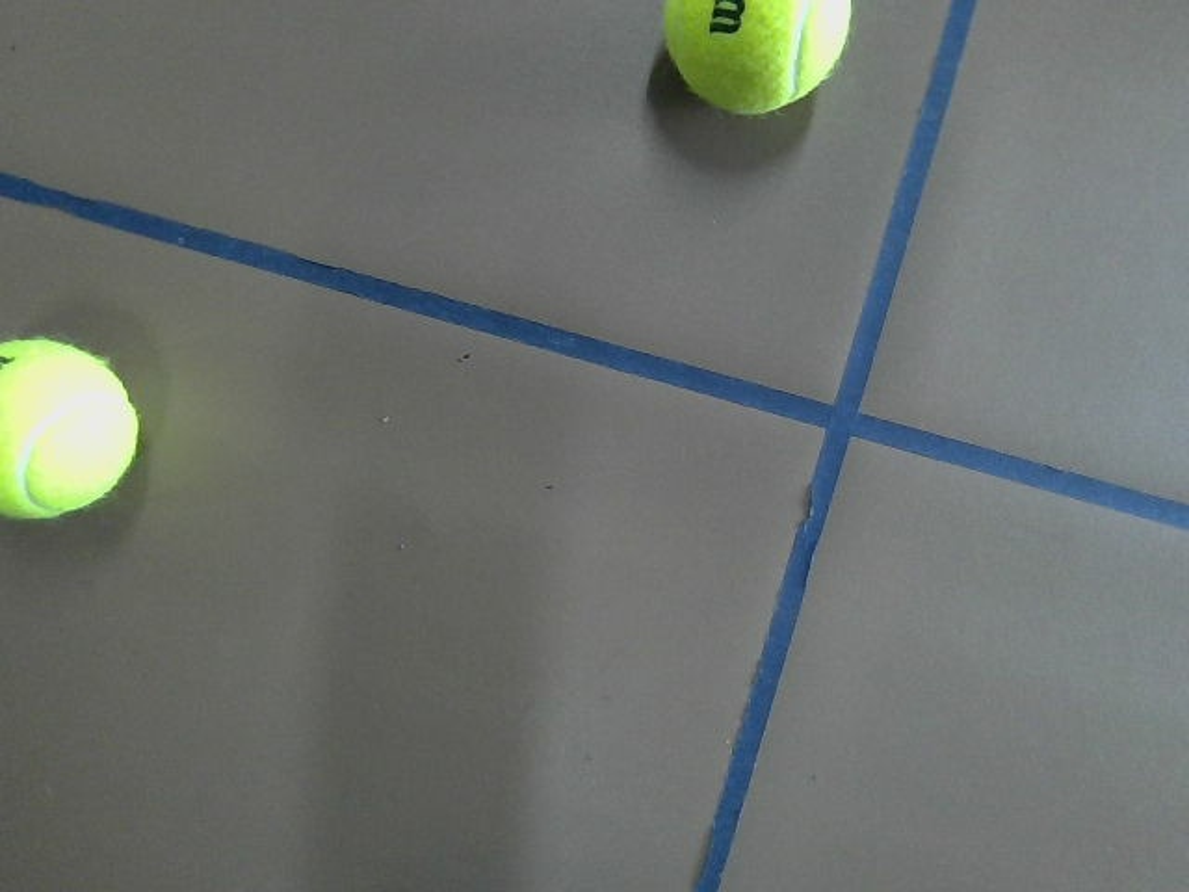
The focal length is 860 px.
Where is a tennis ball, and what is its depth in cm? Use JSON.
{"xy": [67, 417], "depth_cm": 31.1}
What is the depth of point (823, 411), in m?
0.355
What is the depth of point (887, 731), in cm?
35.6
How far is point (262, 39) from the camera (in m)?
0.360
